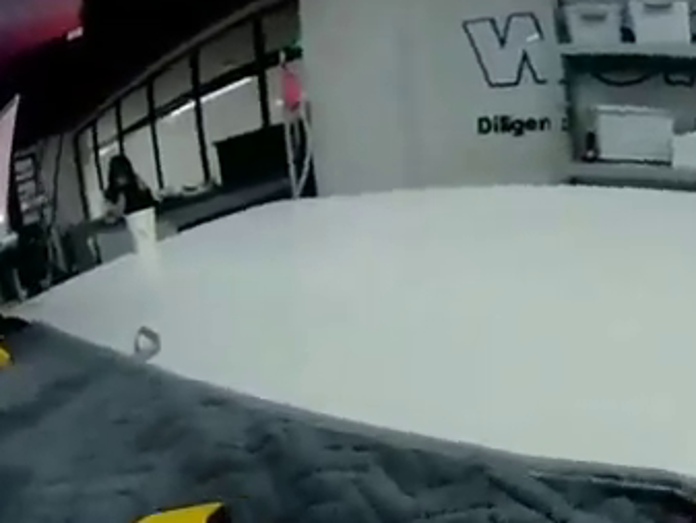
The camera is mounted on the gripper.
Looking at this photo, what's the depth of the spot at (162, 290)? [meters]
0.515 meters
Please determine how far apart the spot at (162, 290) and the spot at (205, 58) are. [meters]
4.673 meters
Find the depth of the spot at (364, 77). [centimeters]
273.3 centimeters
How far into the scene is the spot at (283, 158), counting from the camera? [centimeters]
333.3 centimeters
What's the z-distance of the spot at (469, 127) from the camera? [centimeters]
253.6 centimeters
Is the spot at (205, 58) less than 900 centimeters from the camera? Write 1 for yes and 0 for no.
1
